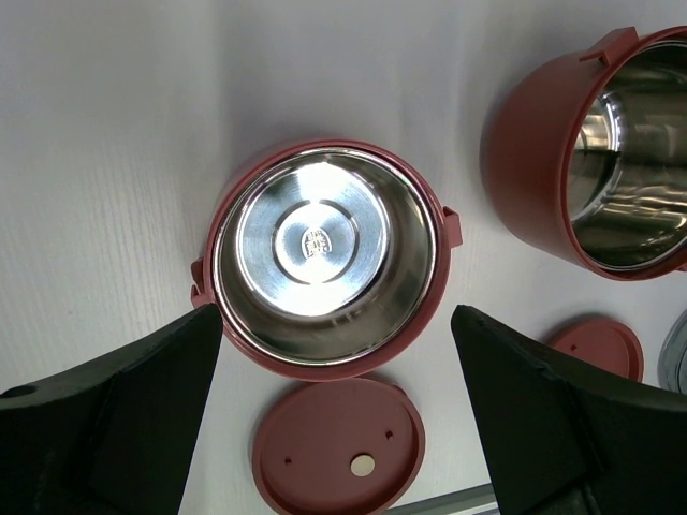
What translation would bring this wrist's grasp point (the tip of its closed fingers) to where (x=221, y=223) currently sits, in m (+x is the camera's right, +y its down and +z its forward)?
(-0.063, -0.039, 0.072)

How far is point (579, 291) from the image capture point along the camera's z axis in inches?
14.83

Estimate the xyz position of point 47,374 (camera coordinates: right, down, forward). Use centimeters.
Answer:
(-19.9, 7.6, 27.7)

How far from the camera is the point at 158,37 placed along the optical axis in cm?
23.7

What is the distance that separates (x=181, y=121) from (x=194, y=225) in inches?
2.56

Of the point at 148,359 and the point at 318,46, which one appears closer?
the point at 148,359

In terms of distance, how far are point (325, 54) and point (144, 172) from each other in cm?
13.5

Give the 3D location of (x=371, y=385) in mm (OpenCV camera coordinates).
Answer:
(22, 100, 336)

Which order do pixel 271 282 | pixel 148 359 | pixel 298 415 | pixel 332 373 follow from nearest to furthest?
pixel 148 359, pixel 332 373, pixel 271 282, pixel 298 415

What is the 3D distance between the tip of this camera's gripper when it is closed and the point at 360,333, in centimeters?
14.3

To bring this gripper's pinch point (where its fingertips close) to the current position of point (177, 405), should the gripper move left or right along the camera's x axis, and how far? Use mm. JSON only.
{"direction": "left", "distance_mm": 42}

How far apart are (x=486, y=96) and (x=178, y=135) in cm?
21.2

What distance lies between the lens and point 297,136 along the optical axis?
0.898ft

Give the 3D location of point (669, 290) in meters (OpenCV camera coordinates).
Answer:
(0.319, 0.028, 0.406)

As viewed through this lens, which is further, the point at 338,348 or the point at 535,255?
the point at 535,255

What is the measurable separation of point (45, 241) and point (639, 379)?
1.720ft

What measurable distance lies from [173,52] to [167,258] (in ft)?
0.41

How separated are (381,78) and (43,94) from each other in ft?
0.66

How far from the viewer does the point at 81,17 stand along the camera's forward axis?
226 millimetres

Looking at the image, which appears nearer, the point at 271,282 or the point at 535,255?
the point at 271,282

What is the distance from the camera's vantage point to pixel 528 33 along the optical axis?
0.29 m

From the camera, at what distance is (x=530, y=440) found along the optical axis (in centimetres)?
9.1

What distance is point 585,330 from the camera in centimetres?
38.4

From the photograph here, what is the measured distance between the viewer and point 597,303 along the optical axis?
386 mm

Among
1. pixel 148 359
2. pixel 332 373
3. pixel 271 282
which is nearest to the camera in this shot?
pixel 148 359

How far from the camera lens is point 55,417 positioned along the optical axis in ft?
0.21

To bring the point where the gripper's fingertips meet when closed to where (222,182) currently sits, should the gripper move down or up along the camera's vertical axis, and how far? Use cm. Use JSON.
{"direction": "up", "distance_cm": 7.0}
